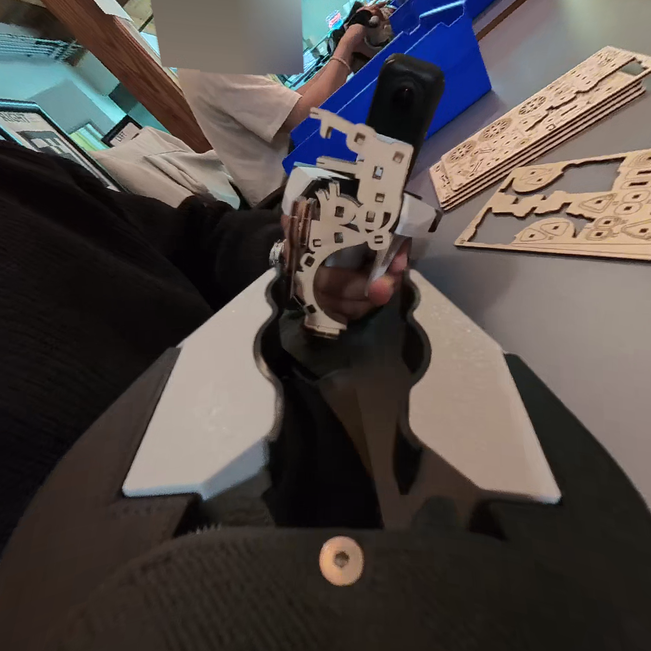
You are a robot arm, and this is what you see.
Depth of the white shirt near <236, 128> from the viewer? Tell me briefly. About 111.2 cm from the camera.
Depth reading at the grey table near <573, 364>? Tell me briefly. That's 17.3 cm.
How far away from the viewer does the point at <116, 60> sit? Tell me briefly. I'd estimate 155.1 cm.
How far away from the viewer does the cut-out plywood part sheet near <621, 205> sit? Tell me briefly. Roughly 20.5 cm.
Quick check: how far is the white shirt near <236, 128> from the grey table near <573, 364>? Tell me briefly. Somewhere around 118.9 cm.
Farther one, the point at <648, 8> or the point at <331, 417>? Tell me briefly. The point at <648, 8> is the more distant one.
